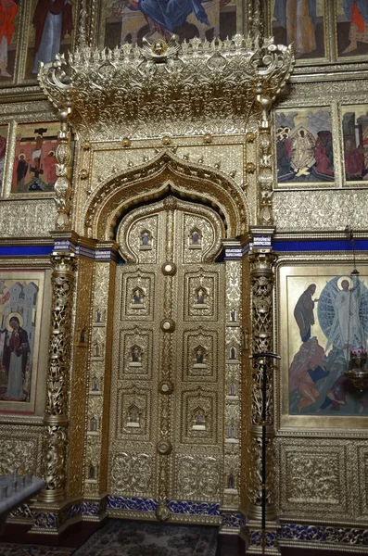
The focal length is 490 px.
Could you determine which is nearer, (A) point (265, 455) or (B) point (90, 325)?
(A) point (265, 455)

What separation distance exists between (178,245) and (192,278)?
639 millimetres

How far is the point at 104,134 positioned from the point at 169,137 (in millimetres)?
1148

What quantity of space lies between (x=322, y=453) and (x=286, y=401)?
2.77 ft

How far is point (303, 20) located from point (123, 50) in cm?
308

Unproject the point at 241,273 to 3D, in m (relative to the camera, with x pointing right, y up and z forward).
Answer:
(0.92, 0.07, 7.80)

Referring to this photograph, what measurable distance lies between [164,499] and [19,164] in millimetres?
6006

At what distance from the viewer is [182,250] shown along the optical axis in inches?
332

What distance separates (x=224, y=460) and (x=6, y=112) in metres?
6.95

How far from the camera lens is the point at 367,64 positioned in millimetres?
7746

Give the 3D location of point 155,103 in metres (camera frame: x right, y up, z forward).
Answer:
(-0.47, 2.88, 8.05)

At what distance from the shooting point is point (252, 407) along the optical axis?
7004mm

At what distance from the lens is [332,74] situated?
25.7 feet

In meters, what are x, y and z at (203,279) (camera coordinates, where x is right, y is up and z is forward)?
(0.33, -0.02, 8.24)

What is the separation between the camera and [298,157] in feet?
25.4

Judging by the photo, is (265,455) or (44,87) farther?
(44,87)

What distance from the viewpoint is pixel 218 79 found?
24.9 ft

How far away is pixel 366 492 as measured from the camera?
22.0 ft

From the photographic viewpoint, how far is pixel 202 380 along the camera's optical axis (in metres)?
7.92

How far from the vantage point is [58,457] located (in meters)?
7.20
